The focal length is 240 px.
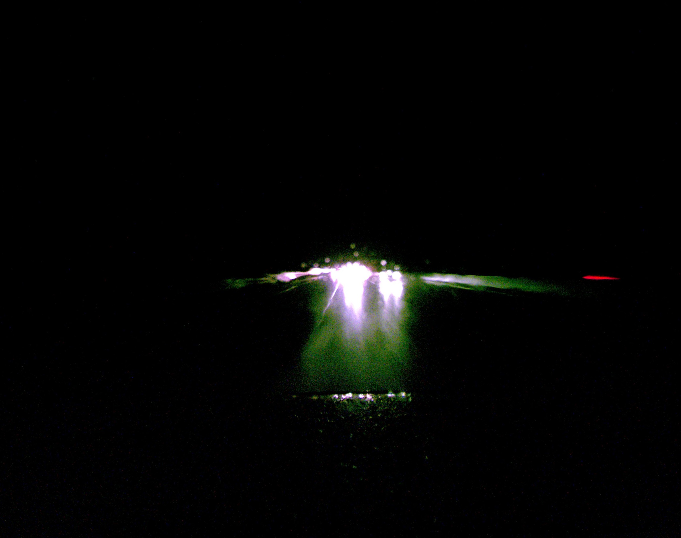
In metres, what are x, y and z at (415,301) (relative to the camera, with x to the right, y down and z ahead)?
(3.55, 1.41, 11.54)

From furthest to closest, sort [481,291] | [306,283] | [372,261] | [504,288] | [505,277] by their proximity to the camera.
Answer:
[306,283]
[481,291]
[505,277]
[504,288]
[372,261]

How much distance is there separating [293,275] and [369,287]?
63.1 ft

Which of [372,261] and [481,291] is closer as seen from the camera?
[372,261]

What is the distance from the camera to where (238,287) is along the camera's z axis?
59.2ft

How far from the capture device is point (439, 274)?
21.4 metres

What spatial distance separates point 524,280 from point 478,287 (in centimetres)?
371

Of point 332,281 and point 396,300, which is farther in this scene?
point 332,281

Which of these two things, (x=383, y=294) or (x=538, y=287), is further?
(x=383, y=294)

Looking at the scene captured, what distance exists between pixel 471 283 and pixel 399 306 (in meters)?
8.29

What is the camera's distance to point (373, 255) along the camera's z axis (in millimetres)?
3861

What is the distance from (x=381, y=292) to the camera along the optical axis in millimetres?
15973

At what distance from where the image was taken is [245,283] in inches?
760

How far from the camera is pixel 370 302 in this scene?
11.4 metres

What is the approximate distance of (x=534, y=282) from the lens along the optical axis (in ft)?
34.4

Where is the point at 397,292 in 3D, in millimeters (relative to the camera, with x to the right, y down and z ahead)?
(3696, 1360, 15871)

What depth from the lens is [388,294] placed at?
14463 mm

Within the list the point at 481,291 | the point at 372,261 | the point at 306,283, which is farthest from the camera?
the point at 306,283

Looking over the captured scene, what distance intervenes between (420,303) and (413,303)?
1.05 ft

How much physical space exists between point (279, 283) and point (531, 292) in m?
24.3

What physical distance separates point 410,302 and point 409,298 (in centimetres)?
148

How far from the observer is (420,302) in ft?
35.9

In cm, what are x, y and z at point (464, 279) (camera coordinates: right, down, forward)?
(853, 52, 1662)
